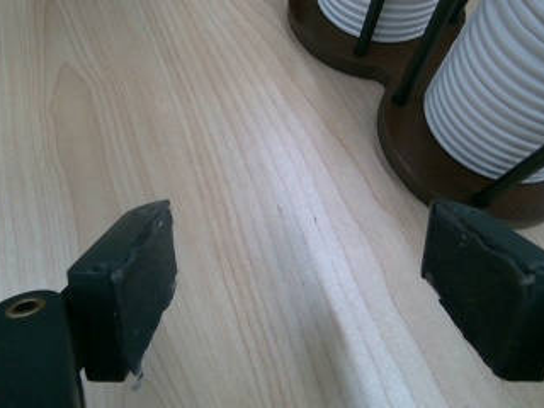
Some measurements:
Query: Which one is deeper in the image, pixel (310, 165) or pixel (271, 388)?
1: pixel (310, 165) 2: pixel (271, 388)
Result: 1
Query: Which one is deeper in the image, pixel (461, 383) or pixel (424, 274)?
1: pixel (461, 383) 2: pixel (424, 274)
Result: 1
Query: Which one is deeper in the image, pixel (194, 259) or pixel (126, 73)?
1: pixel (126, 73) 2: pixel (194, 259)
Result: 1
